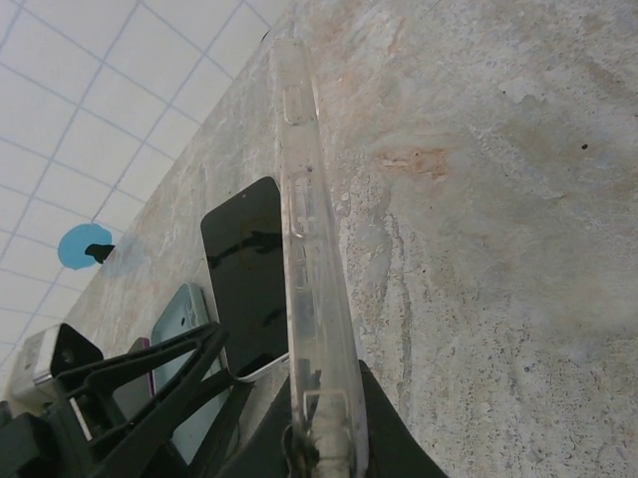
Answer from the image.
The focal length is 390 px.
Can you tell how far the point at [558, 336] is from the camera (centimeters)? Maybe 14.3 cm.
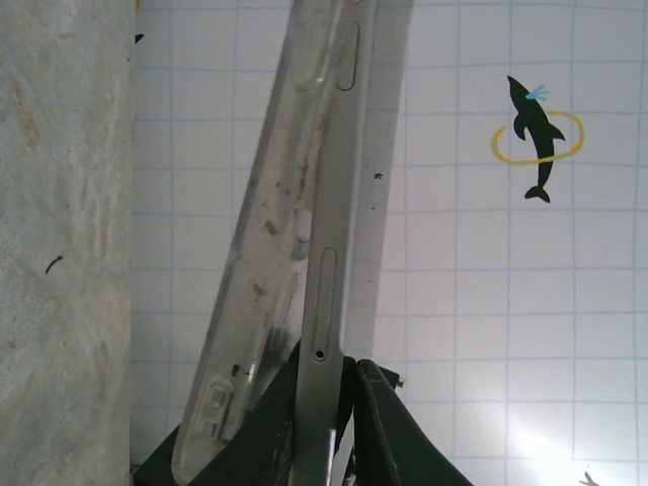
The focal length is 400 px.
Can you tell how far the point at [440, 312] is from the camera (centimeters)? Maybe 57.7 cm.
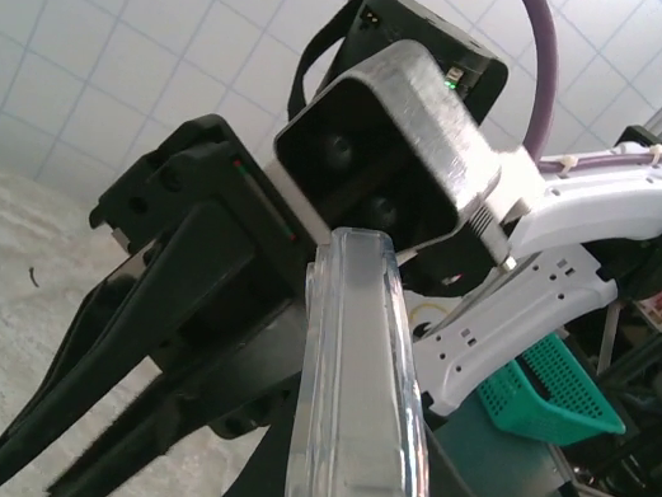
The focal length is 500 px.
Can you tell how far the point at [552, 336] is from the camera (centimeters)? Maybe 97.7 cm.
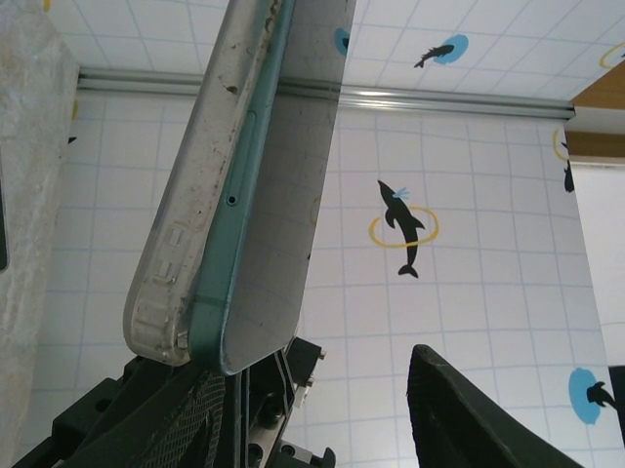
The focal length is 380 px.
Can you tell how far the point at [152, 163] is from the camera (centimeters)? Maybe 65.9 cm.
